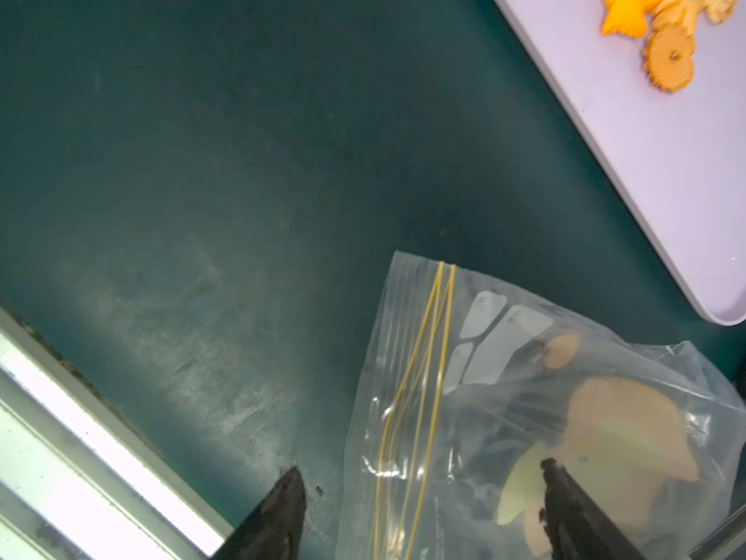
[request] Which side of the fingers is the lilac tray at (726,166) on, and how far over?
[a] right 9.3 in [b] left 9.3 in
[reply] a
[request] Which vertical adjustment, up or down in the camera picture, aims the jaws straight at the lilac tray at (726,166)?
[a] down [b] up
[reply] b
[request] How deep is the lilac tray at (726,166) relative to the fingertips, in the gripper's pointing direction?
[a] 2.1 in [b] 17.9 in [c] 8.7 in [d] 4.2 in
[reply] c
